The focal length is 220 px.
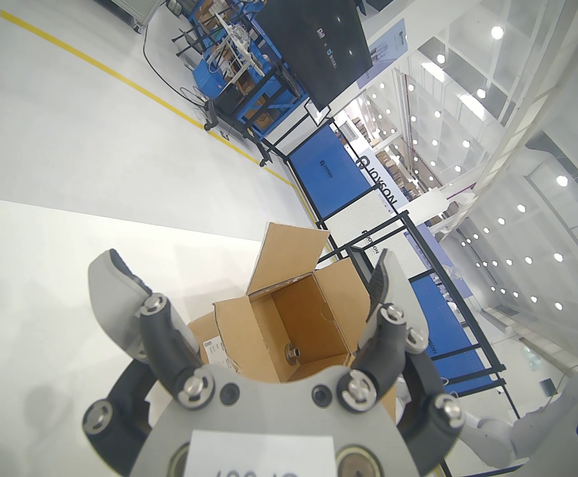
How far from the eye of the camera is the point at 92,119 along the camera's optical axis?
1280 millimetres

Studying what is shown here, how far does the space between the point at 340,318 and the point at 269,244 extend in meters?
0.358

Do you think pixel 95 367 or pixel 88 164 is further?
pixel 88 164

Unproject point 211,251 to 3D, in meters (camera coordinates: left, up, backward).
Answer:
(0.166, -0.024, -0.552)

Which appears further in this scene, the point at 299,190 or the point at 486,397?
the point at 299,190

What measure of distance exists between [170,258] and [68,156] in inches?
46.47

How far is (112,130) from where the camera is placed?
4.486 ft

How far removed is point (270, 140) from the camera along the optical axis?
11.865 feet

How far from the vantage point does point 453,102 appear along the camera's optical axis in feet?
13.647

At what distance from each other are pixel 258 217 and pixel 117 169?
128.3 centimetres

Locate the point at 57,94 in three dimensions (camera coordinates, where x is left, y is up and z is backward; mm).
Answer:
(1309, 886, -1152)

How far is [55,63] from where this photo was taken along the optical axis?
1216 mm

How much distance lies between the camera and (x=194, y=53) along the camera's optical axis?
3.159 m

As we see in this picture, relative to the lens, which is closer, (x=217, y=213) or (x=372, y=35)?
(x=217, y=213)

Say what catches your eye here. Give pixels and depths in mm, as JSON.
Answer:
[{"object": "box", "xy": [307, 311], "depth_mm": 602}]

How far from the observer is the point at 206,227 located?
161.5cm

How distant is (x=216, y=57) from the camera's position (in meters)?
2.681

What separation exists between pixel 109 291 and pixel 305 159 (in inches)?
160.43
